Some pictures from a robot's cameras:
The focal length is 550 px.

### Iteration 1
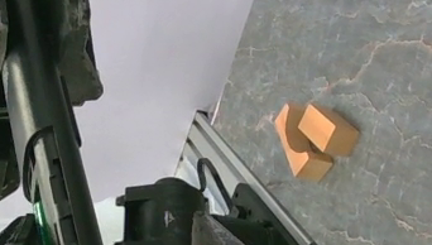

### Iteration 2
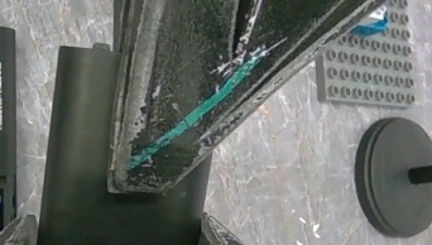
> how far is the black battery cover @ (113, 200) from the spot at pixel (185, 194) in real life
Approx. 0.7 inches.
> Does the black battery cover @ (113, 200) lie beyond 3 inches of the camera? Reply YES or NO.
YES.
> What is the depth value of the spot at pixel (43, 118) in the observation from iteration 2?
Approx. 13.4 inches.
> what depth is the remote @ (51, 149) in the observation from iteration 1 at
Approx. 4.9 inches.
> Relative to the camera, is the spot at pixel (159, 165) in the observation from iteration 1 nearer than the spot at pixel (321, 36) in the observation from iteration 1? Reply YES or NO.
NO.
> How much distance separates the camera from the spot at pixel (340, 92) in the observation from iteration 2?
Approx. 20.5 inches.
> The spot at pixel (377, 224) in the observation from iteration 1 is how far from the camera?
Approx. 16.8 inches.
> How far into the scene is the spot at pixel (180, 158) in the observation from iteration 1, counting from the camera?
Approx. 32.6 inches.
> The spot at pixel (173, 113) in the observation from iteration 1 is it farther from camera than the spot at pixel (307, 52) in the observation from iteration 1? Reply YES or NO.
YES.
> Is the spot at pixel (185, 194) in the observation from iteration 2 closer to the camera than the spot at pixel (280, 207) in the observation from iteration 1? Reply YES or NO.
YES.
